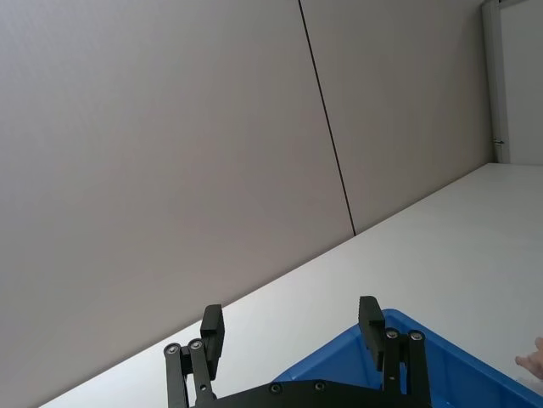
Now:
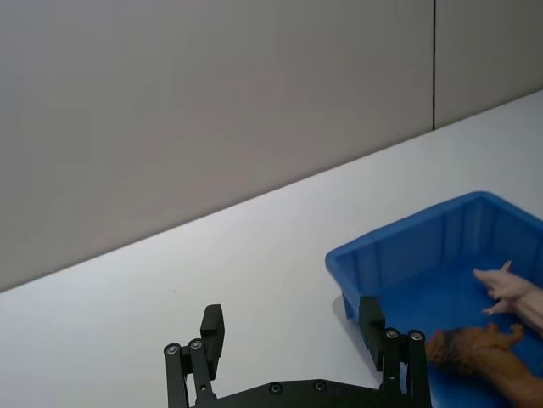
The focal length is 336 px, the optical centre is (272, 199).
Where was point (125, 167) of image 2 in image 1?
[35, 321]
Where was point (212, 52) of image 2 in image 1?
[129, 195]
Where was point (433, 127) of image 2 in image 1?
[354, 233]
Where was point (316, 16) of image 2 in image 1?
[227, 154]
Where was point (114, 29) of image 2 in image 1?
[25, 186]
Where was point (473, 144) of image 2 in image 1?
[390, 247]
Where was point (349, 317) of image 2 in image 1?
out of view
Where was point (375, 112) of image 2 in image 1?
[297, 227]
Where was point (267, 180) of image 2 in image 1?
[198, 309]
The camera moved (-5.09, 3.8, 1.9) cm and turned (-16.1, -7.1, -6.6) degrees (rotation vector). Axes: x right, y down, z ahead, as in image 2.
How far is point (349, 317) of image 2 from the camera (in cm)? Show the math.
Same point in image 1: out of view, so can't triangulate
Estimated depth ≈ 31.9 cm
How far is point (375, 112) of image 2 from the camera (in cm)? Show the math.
Same point in image 1: (297, 227)
Lens distortion: small
With the camera's turn undone = (297, 227) rotated by (16.1, 7.1, 6.6) degrees = (342, 137)
Disparity in x = 342 - 375 = -33 px
Pixels from centre = 342 - 272 = 70 px
Depth = (focal length × move right - pixels from centre × move ahead) / disparity = (336 × (-5.09) - 70 × 1.9) / (-33) = (-1710.24 - 133) / (-33) = -1843.24 / (-33) = 55.9 cm
